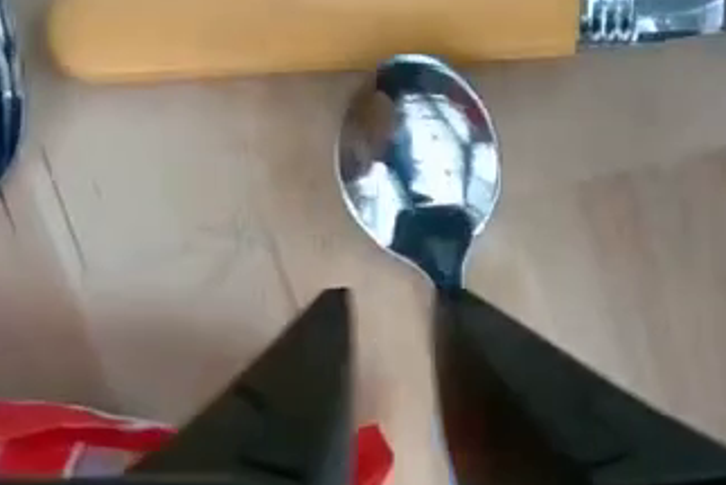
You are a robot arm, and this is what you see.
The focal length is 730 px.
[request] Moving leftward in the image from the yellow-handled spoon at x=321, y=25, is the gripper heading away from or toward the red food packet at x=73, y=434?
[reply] Toward
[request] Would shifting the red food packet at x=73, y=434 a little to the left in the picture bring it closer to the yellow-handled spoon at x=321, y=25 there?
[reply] No
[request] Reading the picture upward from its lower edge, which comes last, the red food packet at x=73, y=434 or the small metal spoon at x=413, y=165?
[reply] The small metal spoon
